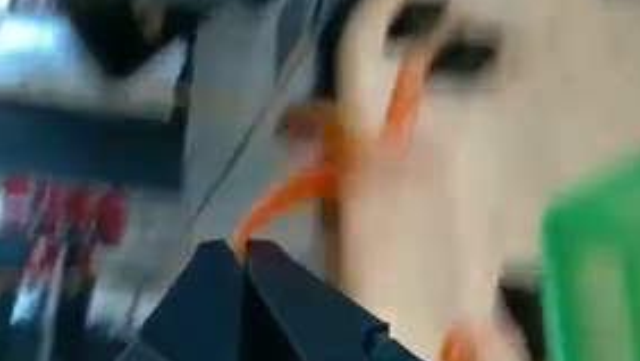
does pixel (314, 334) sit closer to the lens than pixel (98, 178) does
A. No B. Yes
B
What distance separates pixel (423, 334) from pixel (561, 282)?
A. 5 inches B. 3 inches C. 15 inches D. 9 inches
D
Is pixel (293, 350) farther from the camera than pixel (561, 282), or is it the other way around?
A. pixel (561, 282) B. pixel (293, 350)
A
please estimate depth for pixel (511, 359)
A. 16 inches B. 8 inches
A
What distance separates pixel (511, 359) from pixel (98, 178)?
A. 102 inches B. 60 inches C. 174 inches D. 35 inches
A
